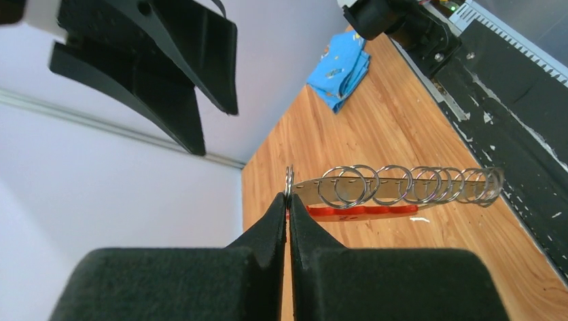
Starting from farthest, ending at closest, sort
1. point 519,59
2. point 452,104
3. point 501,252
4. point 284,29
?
point 284,29 > point 452,104 > point 519,59 > point 501,252

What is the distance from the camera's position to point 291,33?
2.676 ft

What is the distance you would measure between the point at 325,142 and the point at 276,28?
13.87 inches

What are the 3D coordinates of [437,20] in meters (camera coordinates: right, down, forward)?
(0.261, -0.239, 0.491)

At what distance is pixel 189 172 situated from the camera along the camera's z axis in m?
1.048

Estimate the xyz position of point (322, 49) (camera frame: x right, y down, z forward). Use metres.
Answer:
(0.112, -0.325, 0.855)

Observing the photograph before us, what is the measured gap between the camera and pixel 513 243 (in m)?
0.321

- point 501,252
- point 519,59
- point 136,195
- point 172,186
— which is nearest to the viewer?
point 501,252

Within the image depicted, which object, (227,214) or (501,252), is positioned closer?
(501,252)

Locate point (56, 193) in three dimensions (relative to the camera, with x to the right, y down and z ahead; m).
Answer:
(-0.601, 0.088, 0.778)

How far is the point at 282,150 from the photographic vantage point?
895 millimetres

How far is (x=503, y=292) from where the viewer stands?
31.6 cm

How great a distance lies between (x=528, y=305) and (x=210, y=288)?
0.396 metres

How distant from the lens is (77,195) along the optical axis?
0.803 metres

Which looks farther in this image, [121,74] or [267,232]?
[121,74]

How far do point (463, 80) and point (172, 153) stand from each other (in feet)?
3.023

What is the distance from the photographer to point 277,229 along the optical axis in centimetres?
9.8

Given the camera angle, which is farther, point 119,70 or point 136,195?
point 136,195

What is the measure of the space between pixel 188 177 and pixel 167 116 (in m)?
0.865

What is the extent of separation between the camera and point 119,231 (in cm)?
80.2

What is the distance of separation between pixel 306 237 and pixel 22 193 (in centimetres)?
92.9

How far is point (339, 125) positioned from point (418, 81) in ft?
0.679

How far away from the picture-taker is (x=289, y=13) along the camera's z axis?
2.541ft
